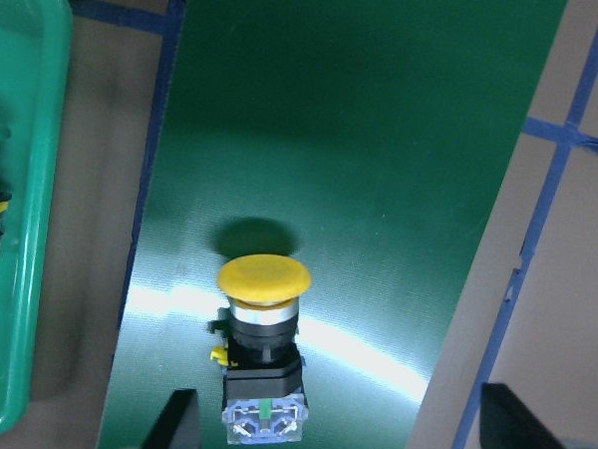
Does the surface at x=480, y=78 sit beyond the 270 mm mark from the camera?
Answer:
No
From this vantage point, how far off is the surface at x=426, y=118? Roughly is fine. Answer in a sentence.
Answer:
In this image, the depth of the surface at x=426, y=118 is roughly 199 mm.
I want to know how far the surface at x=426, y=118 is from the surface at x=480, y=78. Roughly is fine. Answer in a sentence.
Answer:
A string stretched from the surface at x=426, y=118 to the surface at x=480, y=78 would measure 28 mm.
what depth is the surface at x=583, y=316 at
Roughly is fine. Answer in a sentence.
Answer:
The distance from the camera to the surface at x=583, y=316 is 317 mm.
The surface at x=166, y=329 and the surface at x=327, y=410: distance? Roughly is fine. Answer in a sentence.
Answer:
Measured in 3D, the distance from the surface at x=166, y=329 to the surface at x=327, y=410 is 88 mm.
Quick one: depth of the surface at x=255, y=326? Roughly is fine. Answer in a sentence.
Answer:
The surface at x=255, y=326 sits 186 mm from the camera.
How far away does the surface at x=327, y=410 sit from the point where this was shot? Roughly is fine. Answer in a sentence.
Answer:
The surface at x=327, y=410 has a depth from the camera of 228 mm.
